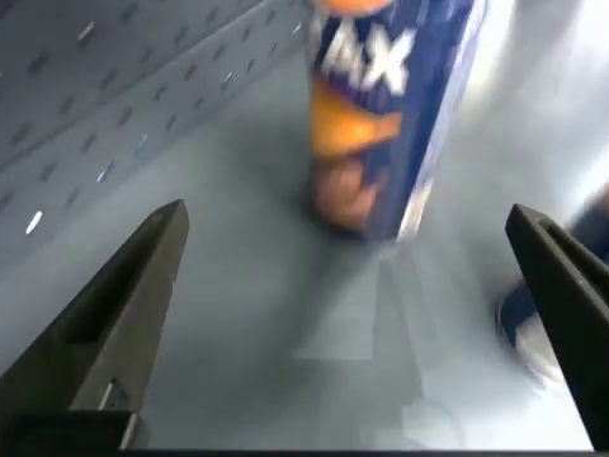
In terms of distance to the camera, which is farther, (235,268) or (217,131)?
(217,131)

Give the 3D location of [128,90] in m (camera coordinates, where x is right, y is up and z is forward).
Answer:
(-0.103, 0.081, 0.247)

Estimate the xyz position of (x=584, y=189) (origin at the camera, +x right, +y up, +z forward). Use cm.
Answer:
(17.1, 2.4, 24.4)

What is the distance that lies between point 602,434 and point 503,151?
0.22 meters

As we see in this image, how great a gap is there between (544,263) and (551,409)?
0.11m

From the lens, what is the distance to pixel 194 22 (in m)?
0.26

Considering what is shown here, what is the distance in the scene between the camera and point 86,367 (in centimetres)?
7.1

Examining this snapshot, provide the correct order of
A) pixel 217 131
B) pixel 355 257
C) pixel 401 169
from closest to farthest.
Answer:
pixel 401 169 → pixel 355 257 → pixel 217 131

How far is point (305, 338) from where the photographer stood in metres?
0.20

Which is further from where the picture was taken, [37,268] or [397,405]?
[37,268]

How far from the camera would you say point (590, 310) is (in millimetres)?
86

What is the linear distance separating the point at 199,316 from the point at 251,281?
0.106 ft

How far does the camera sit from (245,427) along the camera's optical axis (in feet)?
0.60

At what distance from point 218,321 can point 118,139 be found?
5.18 inches

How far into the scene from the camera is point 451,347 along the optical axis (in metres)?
0.20

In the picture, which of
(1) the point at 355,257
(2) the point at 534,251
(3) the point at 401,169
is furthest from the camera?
(1) the point at 355,257

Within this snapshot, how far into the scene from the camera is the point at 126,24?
0.751 feet

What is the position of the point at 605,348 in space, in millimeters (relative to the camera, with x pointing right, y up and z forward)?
(62, -24, 81)

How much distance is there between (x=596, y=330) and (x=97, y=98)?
0.824ft

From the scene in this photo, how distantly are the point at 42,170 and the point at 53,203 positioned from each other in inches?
0.86

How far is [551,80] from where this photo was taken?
302mm

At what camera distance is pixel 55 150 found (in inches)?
9.07
